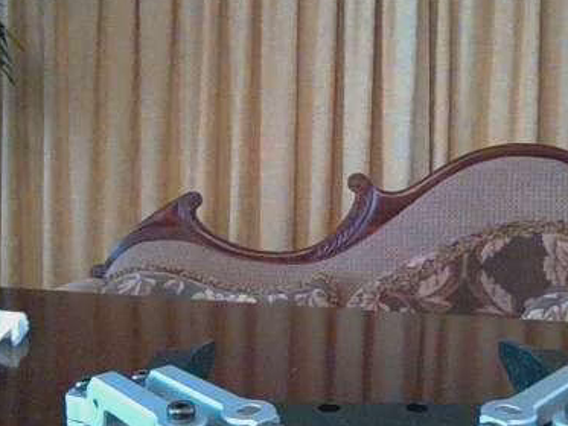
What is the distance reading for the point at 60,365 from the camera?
51.9 cm

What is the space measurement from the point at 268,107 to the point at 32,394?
209.9 cm

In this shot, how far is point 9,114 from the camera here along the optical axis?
8.905ft

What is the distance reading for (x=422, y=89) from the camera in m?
2.324

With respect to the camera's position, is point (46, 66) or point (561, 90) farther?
point (46, 66)

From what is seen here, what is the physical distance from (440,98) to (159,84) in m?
1.179

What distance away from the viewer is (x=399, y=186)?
2327 mm

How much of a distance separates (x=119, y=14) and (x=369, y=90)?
112.2 centimetres

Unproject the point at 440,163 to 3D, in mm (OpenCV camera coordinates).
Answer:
(626, -198, 2336)

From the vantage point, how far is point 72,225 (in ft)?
8.854

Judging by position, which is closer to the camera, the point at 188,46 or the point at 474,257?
the point at 474,257

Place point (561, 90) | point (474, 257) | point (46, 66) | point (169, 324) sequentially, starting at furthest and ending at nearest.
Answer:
point (46, 66)
point (561, 90)
point (474, 257)
point (169, 324)

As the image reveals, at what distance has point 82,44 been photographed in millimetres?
2632

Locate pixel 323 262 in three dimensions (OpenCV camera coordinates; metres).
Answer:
(0.129, 0.158, 1.902)

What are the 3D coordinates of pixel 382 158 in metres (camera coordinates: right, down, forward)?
(0.399, -0.217, 2.366)

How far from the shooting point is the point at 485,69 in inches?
91.79

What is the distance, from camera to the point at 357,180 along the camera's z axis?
1.914m

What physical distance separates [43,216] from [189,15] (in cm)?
108.0

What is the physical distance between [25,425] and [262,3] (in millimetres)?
2283

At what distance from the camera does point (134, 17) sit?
2578mm

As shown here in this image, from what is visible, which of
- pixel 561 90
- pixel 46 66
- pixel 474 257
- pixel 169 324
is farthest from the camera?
pixel 46 66

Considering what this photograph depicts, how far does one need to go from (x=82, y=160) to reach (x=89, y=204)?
0.638 feet

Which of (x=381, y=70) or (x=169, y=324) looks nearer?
(x=169, y=324)
